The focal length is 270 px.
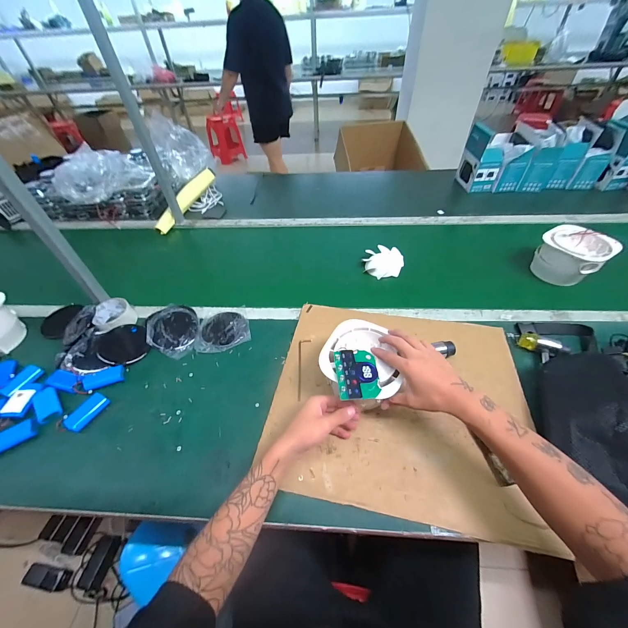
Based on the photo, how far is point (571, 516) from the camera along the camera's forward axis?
28.8cm

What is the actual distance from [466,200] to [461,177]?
0.313 feet

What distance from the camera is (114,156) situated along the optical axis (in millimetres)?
1124

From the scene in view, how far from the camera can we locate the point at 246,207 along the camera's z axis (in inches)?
42.50

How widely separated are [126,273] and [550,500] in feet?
4.949

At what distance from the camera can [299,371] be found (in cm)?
56.0

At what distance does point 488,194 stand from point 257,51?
1.973m

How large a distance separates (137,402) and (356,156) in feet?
5.859

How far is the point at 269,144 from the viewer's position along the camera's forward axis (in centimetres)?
230.3

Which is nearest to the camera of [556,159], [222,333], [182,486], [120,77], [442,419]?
[182,486]

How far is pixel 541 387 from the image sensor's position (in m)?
0.485

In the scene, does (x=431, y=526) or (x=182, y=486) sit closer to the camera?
(x=431, y=526)

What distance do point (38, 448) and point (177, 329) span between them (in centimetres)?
30.4

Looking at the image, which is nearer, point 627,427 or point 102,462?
point 627,427

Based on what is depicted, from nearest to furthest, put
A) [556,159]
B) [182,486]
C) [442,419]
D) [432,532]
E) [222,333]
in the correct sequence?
[432,532] < [182,486] < [442,419] < [222,333] < [556,159]

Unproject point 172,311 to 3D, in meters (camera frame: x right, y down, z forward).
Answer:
(-0.342, -0.005, 0.660)

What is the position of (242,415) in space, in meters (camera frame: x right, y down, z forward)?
(-0.132, 0.188, 0.507)

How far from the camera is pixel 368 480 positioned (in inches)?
16.86

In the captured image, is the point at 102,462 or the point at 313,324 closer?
the point at 102,462

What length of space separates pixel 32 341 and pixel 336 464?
2.561 feet

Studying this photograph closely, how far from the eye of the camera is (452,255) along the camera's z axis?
3.768ft

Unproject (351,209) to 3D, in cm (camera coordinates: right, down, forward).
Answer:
(18.4, -51.0, 134.3)

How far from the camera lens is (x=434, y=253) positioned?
1.207 meters
